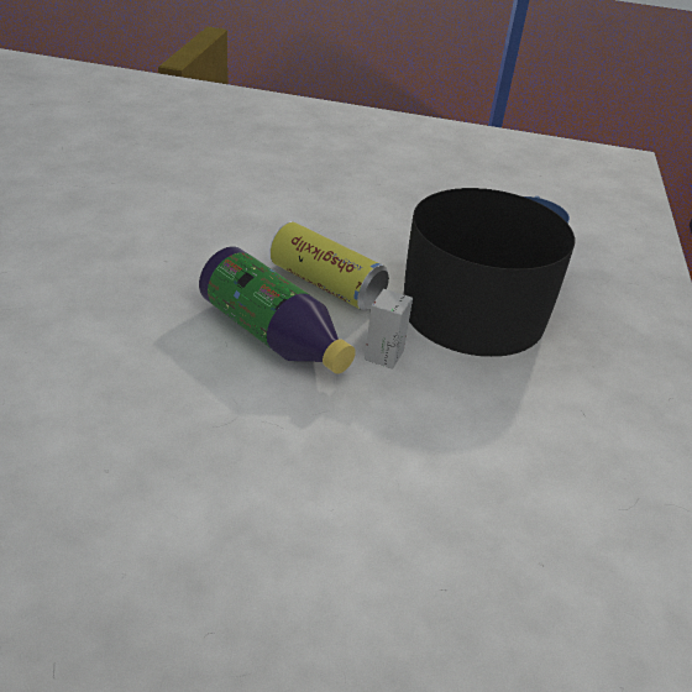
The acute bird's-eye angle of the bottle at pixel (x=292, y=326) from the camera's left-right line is 45 degrees.
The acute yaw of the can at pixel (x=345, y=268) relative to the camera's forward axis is 55 degrees.
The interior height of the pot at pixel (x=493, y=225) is 105 millimetres.
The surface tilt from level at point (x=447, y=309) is 88 degrees.
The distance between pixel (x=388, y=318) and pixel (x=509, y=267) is 231 millimetres.
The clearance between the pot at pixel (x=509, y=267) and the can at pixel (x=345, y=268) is 17 millimetres.
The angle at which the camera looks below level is 38 degrees.
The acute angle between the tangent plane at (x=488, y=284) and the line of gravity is 0 degrees.
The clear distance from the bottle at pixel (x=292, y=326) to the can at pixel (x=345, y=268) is 43 millimetres.
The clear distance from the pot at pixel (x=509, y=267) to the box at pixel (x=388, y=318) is 33 millimetres.
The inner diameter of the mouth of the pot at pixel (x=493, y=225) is 163 millimetres.
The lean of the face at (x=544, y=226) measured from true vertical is 0 degrees.
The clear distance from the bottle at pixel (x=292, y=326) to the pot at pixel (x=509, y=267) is 98 millimetres.
